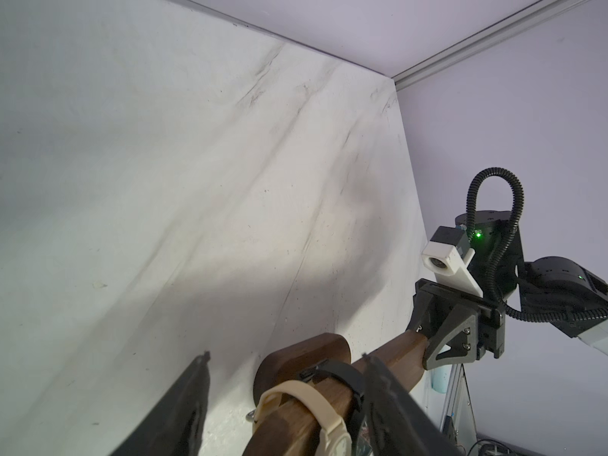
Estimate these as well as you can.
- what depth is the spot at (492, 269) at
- Relative to the camera, the spot at (492, 269) sits at a depth of 34.0 cm.
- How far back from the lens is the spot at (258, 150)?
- The spot at (258, 150) is at a depth of 25.1 cm.
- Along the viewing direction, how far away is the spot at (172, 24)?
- The image puts the spot at (172, 24) at a depth of 19.5 cm.
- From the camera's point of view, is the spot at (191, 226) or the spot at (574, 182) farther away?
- Comparing the spot at (574, 182) with the spot at (191, 226), the object at greater depth is the spot at (574, 182).
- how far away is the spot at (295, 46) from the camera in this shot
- Along the camera's viewing axis, the spot at (295, 46) is 32.3 cm out.
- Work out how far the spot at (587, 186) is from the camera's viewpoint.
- The spot at (587, 186) lies at roughly 54.8 cm from the camera.
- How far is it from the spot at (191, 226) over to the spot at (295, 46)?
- A straight line from the spot at (191, 226) to the spot at (295, 46) would be 26.4 cm long.
